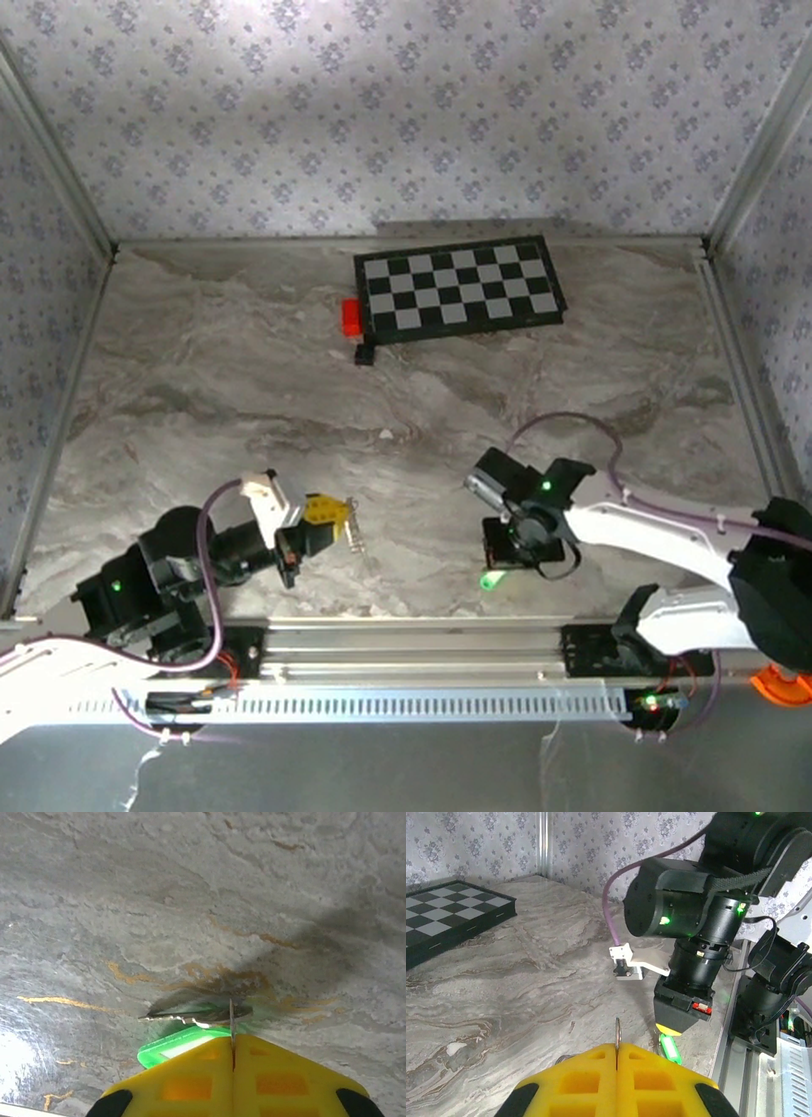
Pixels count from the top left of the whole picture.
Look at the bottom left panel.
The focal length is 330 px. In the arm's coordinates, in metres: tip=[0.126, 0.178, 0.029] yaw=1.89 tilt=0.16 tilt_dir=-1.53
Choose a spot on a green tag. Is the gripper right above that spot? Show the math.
Green tag: at (169, 1047)
Going straight down, the gripper lands at: (241, 1013)
Gap right in the image ≈ -0.025 m
Gap up in the image ≈ -0.016 m
Image right, in the arm's axes = (cos(yaw), sin(yaw)) = (cos(1.89), sin(1.89)) = (-0.314, 0.949)
Image up, in the arm's axes = (-sin(yaw), cos(yaw)) = (-0.949, -0.314)
Move = gap right · image right + gap up · image up = -0.025 · (-0.314, 0.949) + (-0.016) · (-0.949, -0.314) = (0.023, -0.019) m
New position = tip + move = (0.126, 0.178) + (0.023, -0.019) = (0.149, 0.159) m
Distance to move = √(0.023² + (-0.019)²) = 0.030 m
Lined up (within 0.02 m)? 0.030 ≥ 0.02, so no
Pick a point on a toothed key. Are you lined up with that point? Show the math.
Toothed key: at (195, 1015)
Going straight down, the gripper lands at: (241, 1013)
Gap right in the image ≈ -0.015 m
Gap up in the image ≈ -0.002 m
Image right, in the arm's axes = (cos(yaw), sin(yaw)) = (cos(1.89), sin(1.89)) = (-0.314, 0.949)
Image up, in the arm's axes = (-sin(yaw), cos(yaw)) = (-0.949, -0.314)
Move = gap right · image right + gap up · image up = -0.015 · (-0.314, 0.949) + (-0.002) · (-0.949, -0.314) = (0.007, -0.014) m
New position = tip + move = (0.126, 0.178) + (0.007, -0.014) = (0.133, 0.164) m
Distance to move = √(0.007² + (-0.014)²) = 0.016 m
Lined up (within 0.02 m)? 0.016 < 0.02, so yes
